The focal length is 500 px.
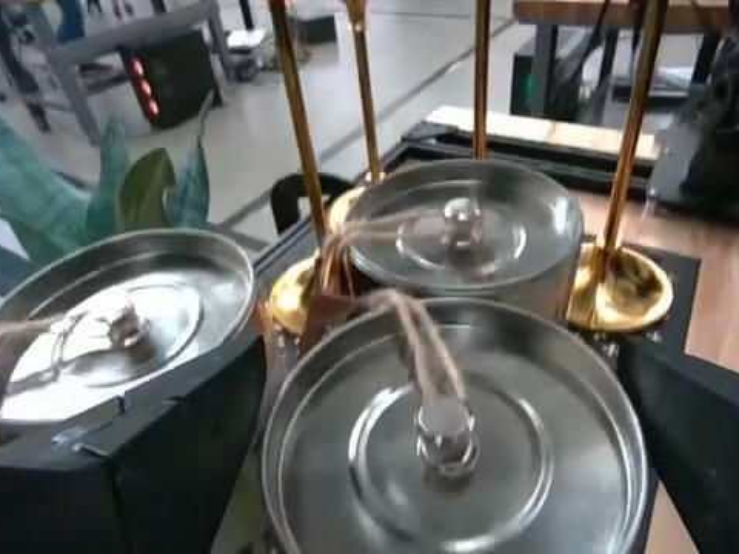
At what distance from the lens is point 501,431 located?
0.358 feet

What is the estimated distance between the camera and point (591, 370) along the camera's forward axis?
10.9 centimetres

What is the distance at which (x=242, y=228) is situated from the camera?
2355 mm

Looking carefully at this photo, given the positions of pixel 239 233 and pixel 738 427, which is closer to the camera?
pixel 738 427

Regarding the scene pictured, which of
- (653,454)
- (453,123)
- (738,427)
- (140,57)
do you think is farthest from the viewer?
(140,57)

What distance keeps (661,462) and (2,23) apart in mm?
4542

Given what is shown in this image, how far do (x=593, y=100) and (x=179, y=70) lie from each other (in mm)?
2642

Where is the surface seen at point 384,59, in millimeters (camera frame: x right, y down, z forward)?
(128, -1822, 4174)

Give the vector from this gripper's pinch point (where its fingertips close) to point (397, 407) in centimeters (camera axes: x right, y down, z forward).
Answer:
(-1.0, 1.0, 0.8)

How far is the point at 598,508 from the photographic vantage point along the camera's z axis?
3.77 inches

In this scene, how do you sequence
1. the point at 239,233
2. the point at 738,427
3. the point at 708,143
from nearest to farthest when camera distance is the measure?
the point at 738,427, the point at 708,143, the point at 239,233

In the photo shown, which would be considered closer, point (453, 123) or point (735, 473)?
point (735, 473)

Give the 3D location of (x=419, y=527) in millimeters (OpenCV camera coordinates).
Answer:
(10, 50, 98)

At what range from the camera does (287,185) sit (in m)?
0.585

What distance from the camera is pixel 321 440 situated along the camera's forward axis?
11.6cm

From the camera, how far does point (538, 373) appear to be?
0.118 m

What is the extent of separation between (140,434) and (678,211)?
616mm

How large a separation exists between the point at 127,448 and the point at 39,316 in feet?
0.375

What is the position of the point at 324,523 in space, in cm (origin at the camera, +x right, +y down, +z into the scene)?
(-0.9, 5.1, 10.2)

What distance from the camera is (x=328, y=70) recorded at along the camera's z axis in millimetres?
4246

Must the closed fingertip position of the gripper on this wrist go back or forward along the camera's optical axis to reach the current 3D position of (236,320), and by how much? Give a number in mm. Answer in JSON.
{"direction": "forward", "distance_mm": 32}

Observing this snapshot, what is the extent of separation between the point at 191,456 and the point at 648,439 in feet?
0.271

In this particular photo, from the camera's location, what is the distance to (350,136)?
309.1cm

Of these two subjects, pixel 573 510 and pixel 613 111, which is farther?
pixel 613 111

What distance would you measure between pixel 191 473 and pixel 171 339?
7.1 centimetres

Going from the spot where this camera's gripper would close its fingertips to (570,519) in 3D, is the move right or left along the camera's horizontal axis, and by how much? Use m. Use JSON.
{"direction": "right", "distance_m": 0.023}

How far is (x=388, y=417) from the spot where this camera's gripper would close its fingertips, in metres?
0.019
